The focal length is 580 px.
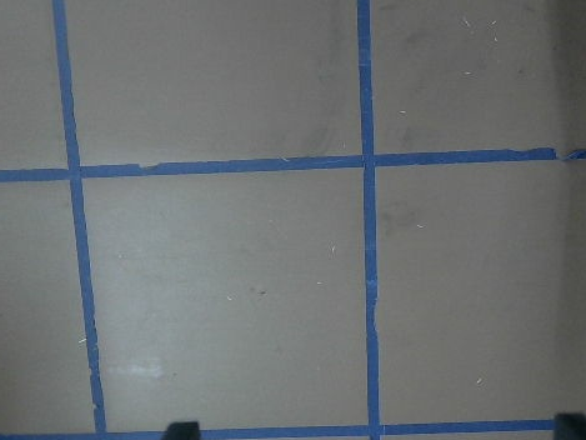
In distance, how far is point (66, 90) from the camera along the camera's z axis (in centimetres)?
48.1

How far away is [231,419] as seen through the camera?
52.0 cm

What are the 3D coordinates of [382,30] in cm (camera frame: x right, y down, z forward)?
(7.1, -14.9, 45.5)

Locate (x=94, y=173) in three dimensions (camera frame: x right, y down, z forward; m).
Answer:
(-0.164, -0.039, 0.491)

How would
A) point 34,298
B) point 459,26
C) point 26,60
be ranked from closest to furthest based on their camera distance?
point 459,26 < point 26,60 < point 34,298

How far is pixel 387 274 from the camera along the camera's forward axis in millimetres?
487

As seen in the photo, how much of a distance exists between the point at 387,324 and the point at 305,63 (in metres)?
0.229

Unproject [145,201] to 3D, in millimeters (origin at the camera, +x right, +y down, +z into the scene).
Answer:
(-123, -15, 492)

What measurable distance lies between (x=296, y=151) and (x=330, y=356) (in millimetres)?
179

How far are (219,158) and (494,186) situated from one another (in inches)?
8.94

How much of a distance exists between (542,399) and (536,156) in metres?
0.213

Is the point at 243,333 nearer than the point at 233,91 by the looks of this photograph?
No

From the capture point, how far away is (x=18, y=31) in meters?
0.476

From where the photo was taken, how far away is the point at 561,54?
44.7cm

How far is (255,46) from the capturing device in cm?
46.5

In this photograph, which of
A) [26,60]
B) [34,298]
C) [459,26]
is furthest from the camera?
[34,298]

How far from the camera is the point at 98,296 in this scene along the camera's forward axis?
51.0cm

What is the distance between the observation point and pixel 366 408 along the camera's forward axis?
50.8cm

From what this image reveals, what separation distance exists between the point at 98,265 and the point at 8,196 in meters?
0.093

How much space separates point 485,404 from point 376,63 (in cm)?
30.7

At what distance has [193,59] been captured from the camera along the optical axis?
0.470 m

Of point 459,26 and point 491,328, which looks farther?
point 491,328

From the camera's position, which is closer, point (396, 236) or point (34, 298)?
point (396, 236)
